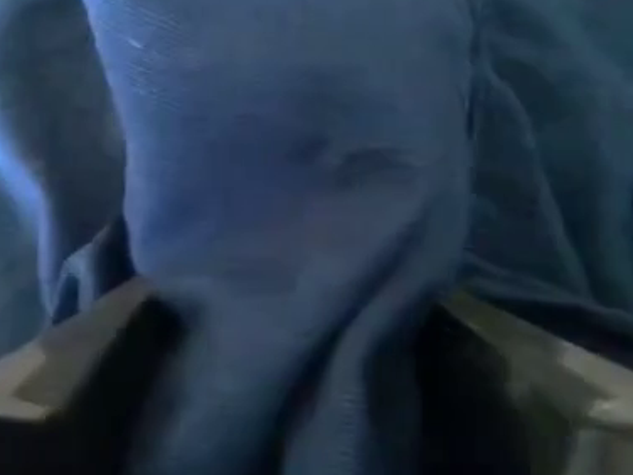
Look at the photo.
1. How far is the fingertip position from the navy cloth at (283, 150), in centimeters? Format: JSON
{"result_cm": 3.3}
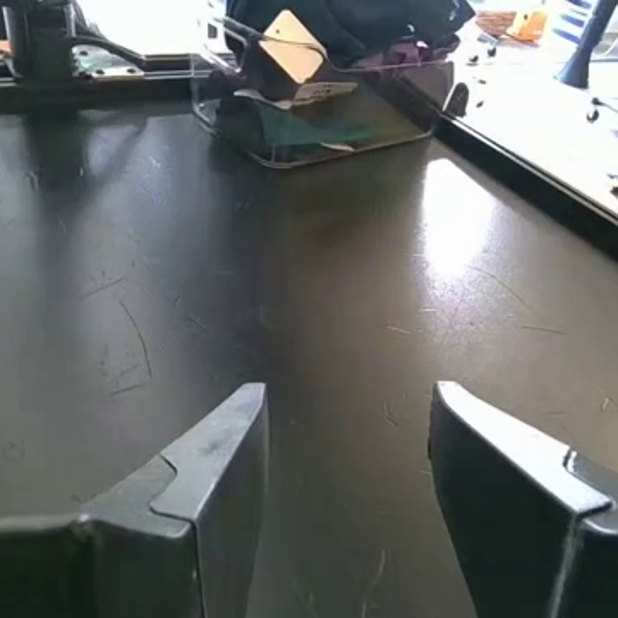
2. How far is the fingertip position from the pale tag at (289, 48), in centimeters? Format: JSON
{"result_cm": 39.0}
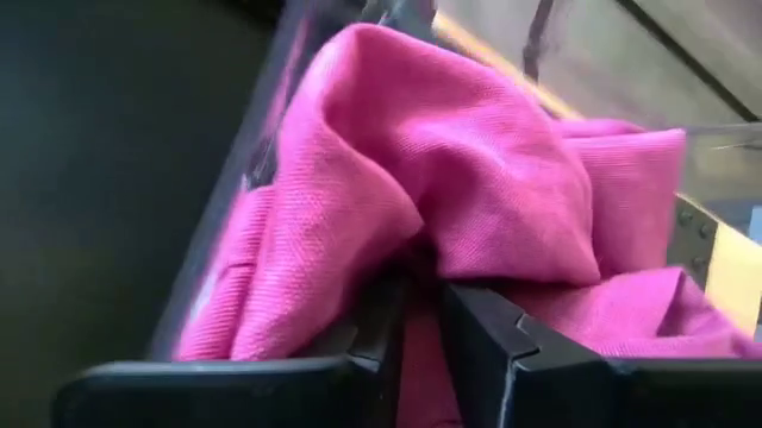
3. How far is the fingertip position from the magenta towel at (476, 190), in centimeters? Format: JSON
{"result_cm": 3.5}
